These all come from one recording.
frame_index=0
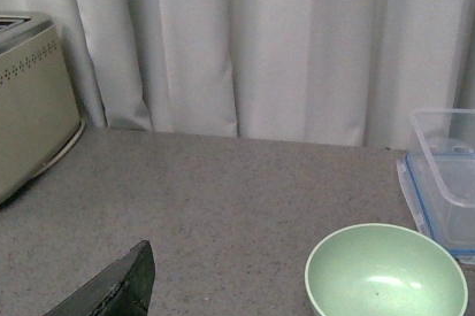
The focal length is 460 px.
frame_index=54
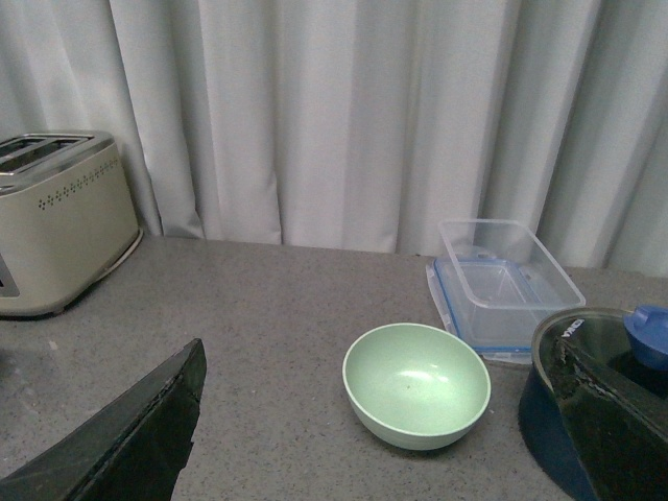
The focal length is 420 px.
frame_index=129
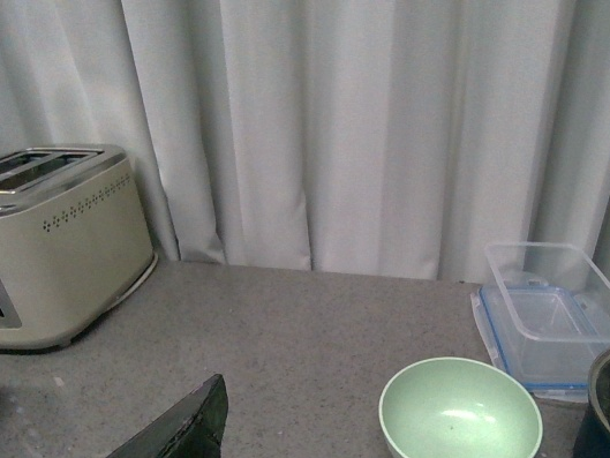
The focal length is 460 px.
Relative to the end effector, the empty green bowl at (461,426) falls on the right.
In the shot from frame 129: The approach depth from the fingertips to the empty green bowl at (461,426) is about 23.1 cm.
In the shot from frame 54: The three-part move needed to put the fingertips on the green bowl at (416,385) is 7.7 cm right, 26.4 cm down and 23.1 cm forward.
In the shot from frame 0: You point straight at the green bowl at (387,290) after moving 7.8 cm right and 26.4 cm down.
